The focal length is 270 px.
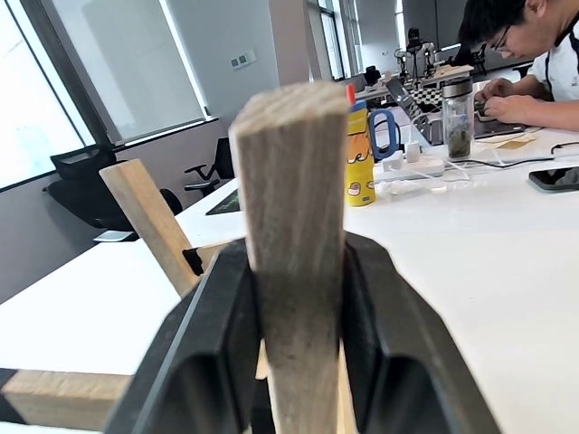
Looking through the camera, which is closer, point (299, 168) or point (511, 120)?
point (299, 168)

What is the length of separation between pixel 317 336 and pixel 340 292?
1.6 centimetres

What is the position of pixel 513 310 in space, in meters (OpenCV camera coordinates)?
(0.225, 0.082, 0.283)

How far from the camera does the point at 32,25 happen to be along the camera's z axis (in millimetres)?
1602

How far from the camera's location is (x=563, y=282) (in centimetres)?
29.6

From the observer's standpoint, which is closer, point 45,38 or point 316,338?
point 316,338

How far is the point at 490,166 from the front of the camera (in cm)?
61.3

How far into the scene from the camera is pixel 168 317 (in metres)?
0.061

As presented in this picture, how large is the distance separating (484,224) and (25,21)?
2.584 meters

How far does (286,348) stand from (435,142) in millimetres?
965

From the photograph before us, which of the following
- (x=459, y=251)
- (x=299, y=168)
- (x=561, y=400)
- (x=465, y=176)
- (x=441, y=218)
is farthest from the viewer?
(x=465, y=176)

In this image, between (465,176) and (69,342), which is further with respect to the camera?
(465,176)

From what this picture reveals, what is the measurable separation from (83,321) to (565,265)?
2.363ft

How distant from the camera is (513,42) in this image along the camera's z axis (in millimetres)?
805

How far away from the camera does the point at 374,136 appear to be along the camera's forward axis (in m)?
0.570

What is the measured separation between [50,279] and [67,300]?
0.211m

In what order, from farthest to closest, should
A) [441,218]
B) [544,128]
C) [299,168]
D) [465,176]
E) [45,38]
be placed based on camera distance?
[45,38] → [544,128] → [465,176] → [441,218] → [299,168]

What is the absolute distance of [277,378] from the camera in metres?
0.085

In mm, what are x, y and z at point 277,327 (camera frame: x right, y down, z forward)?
(-5, 27, 75)

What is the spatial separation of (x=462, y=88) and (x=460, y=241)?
42.3cm

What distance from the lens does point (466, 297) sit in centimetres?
31.4

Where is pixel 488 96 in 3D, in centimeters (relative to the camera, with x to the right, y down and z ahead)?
(69.9, -48.6, 99.5)

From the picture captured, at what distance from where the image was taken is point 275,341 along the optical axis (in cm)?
7.8
